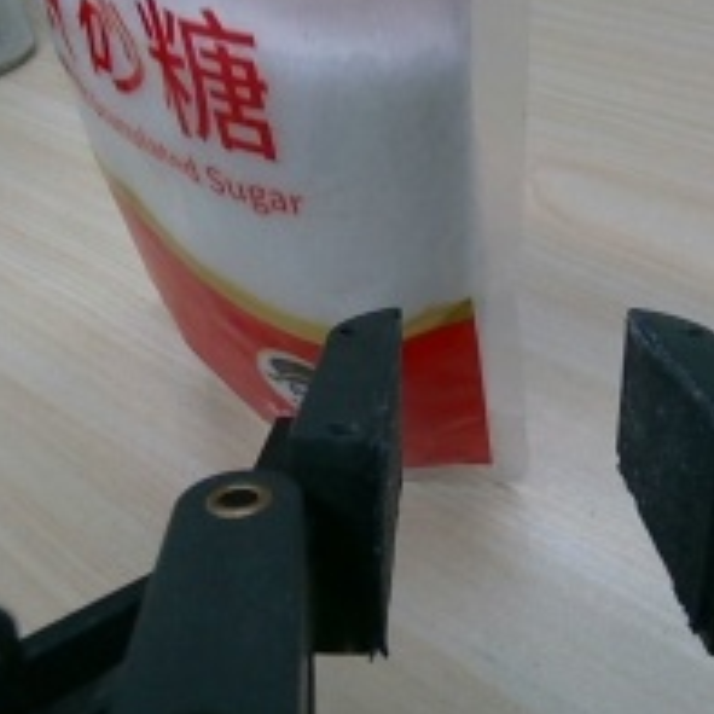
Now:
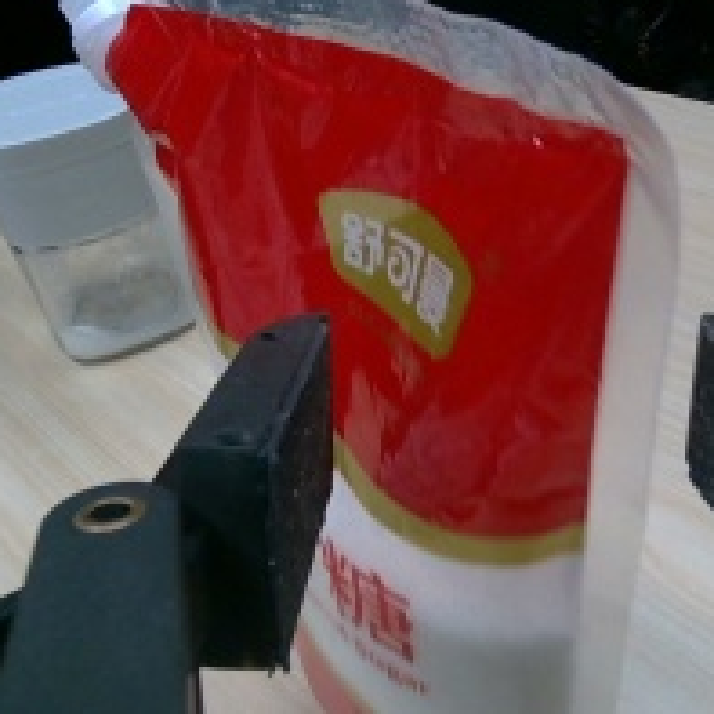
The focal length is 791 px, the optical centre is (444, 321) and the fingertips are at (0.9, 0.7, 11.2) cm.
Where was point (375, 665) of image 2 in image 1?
[232, 197]
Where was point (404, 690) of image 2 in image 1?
[273, 220]
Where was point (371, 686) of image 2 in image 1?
[234, 243]
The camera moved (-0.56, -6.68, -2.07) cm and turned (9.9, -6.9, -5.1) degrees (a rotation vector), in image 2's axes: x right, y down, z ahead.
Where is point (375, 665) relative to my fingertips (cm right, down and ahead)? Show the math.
Match in image 1: (232, 197)
Lens distortion: small
Without the rotation = (232, 197) rotated by (-9.9, 6.9, 5.1) degrees = (339, 322)
Disparity in y = 322 − 665 = -343 px
Pixels from centre = 322 − 321 = 1 px
Depth = (focal length × move down − pixels from centre × move ahead) / disparity = (791 × (-6.68) − 1 × (-2.07)) / (-343) = (-5283.88 − (-2.07)) / (-343) = -5281.81 / (-343) = 15.4 cm
Right of the camera = (x − centre x) × depth / focal length = (375 − 444) × 15.4 / 791 = -1.3 cm
Down from the camera = (y − centre y) × depth / focal length = (665 − 321) × 15.4 / 791 = 6.7 cm
From the fingertips = (right, down, depth) − fingertips = (-1.3, 6.7, 15.4) − (0.9, 0.7, 11.2) = (-2.2, 6.0, 4.2) cm
Would closing now pinch that exact spot? no
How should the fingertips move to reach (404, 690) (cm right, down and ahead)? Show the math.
Match in image 1: (273, 220)
Lens distortion: small
Without the rotation = (273, 220) rotated by (-9.9, 6.9, 5.1) degrees = (375, 348)
Disparity in y = 348 − 690 = -342 px
Pixels from centre = 348 − 321 = 27 px
Depth = (focal length × move down − pixels from centre × move ahead) / disparity = (791 × (-6.68) − 27 × (-2.07)) / (-342) = (-5283.88 − (-55.89)) / (-342) = -5227.99 / (-342) = 15.3 cm
Right of the camera = (x − centre x) × depth / focal length = (404 − 444) × 15.3 / 791 = -0.8 cm
Down from the camera = (y − centre y) × depth / focal length = (690 − 321) × 15.3 / 791 = 7.1 cm
From the fingertips = (right, down, depth) − fingertips = (-0.8, 7.1, 15.3) − (0.9, 0.7, 11.2) = (-1.7, 6.4, 4.1) cm
Would closing now pinch that exact spot? no
